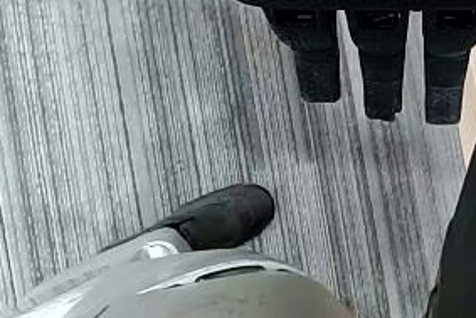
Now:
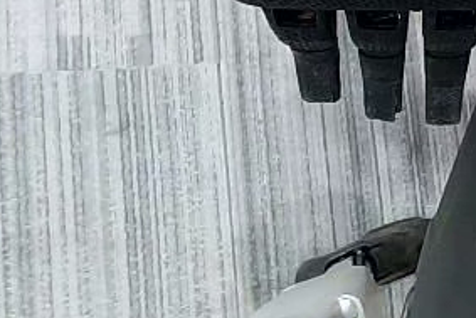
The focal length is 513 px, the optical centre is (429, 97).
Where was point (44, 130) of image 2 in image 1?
out of view
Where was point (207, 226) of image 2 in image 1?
out of view
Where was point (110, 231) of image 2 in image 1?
out of view
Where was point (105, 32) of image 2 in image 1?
out of view
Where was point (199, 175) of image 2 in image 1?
out of view
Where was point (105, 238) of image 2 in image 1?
out of view
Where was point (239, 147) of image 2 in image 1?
[5, 113]
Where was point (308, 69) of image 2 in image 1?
on the gripper
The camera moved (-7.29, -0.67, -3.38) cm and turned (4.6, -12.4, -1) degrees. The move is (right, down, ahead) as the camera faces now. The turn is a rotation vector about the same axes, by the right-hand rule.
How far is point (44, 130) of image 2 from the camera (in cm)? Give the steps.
In image 1: out of view, so can't triangulate
Estimated depth ≈ 58.2 cm
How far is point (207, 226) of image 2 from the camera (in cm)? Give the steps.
In image 1: out of view, so can't triangulate
Estimated depth ≈ 60.3 cm
